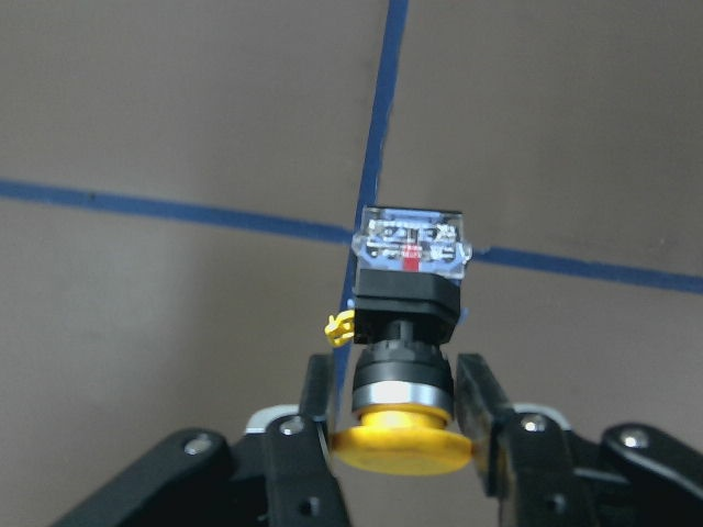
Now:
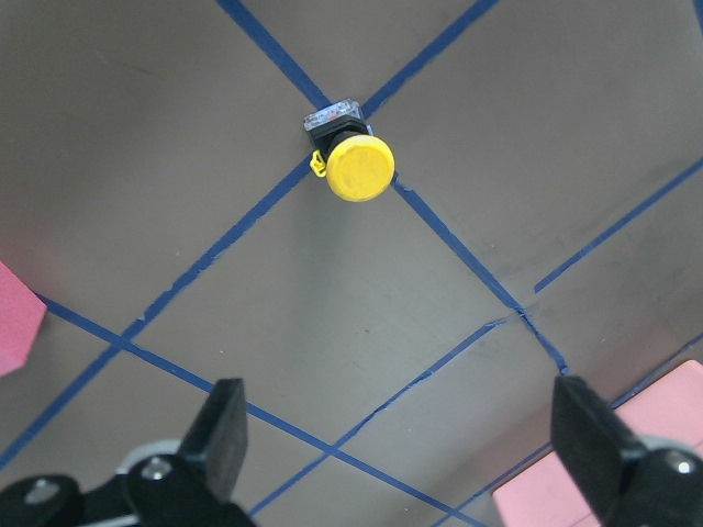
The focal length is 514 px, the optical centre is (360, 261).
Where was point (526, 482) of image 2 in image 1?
hidden
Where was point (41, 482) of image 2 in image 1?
on the gripper
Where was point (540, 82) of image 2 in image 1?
out of view
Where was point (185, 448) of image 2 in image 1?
on the gripper
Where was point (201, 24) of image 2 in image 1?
out of view
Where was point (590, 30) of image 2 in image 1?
out of view
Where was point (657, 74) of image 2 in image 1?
out of view
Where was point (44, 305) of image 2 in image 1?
out of view
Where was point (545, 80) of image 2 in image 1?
out of view
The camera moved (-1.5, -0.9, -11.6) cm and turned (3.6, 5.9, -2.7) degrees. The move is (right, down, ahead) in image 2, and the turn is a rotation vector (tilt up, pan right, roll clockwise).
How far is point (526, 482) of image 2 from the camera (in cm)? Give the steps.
Match in image 1: hidden, so can't triangulate
Depth by eye ≈ 63.3 cm
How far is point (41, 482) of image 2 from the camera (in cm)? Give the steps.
Match in image 1: it moves with the camera, so can't triangulate
Depth by eye ≈ 9.3 cm
